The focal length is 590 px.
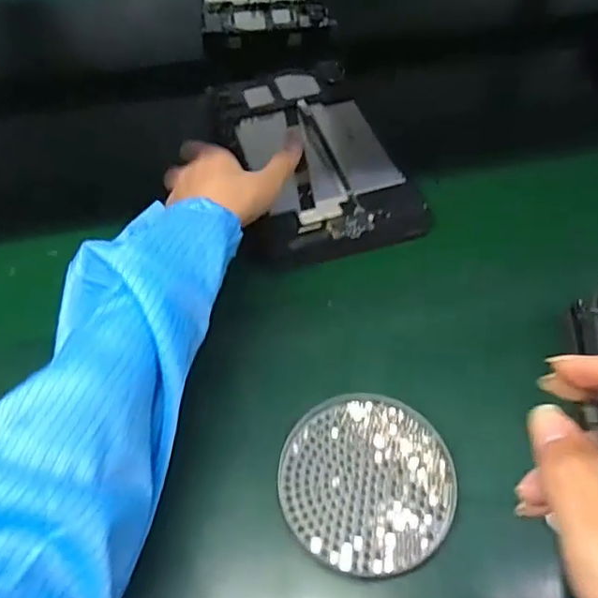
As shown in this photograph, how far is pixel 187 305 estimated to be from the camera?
1.131 feet

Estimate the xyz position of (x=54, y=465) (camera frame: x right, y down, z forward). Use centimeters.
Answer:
(-10.8, 7.4, 26.4)

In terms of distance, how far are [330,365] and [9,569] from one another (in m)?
0.319

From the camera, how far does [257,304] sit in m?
0.510

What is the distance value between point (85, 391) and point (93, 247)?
102 mm

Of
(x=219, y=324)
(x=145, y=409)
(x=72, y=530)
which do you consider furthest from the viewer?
(x=219, y=324)

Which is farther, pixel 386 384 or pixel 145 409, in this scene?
pixel 386 384

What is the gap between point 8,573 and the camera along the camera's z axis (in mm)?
236

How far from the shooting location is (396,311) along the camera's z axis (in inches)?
20.57

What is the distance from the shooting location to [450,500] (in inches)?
15.48

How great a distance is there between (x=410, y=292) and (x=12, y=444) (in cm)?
35.5

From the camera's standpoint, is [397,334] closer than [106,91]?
Yes

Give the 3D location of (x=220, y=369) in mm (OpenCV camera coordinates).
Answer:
(-66, 59, 497)

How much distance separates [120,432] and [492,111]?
0.552m

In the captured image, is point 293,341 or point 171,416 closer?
point 171,416

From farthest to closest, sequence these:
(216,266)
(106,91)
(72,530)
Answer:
(106,91) → (216,266) → (72,530)

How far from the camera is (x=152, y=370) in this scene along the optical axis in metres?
0.323

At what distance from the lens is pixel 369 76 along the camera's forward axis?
0.692 meters

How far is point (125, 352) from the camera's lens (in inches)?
12.20

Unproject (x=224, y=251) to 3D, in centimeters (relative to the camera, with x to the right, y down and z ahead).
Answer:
(-4.7, -3.0, 37.4)

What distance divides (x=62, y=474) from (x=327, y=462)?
0.640ft

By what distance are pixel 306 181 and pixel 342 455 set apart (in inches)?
10.16

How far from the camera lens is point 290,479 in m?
0.401
